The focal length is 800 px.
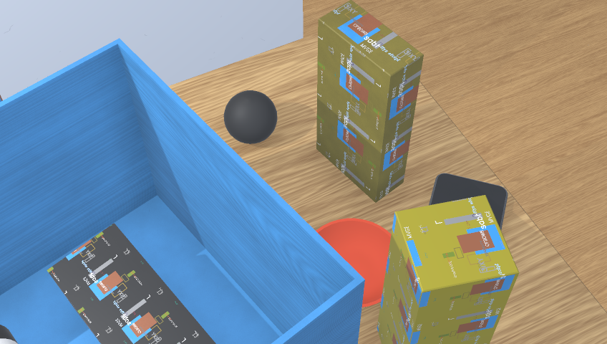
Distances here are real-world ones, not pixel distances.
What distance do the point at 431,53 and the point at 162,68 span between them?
106.0cm

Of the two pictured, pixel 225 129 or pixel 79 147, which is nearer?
pixel 79 147

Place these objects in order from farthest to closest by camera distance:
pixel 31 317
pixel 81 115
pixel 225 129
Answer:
pixel 225 129 → pixel 31 317 → pixel 81 115

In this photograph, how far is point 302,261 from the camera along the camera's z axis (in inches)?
23.32

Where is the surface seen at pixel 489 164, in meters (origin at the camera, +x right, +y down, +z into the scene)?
(0.435, -0.018, 1.870)

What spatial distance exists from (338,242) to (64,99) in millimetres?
297

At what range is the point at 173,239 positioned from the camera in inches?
31.68

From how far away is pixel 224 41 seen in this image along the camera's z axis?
1214 millimetres

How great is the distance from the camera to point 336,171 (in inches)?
33.78

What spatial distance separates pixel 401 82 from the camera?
70.2cm

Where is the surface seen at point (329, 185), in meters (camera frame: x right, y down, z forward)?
(0.028, 0.014, 0.847)

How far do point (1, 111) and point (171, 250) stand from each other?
0.776ft

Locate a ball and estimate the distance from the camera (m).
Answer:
[250, 117], 0.838 m

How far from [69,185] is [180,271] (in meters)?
0.136

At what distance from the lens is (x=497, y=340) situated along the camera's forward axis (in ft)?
2.430

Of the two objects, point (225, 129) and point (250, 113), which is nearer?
point (250, 113)

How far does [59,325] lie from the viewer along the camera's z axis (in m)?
0.749

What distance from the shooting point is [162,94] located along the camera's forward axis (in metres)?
0.643
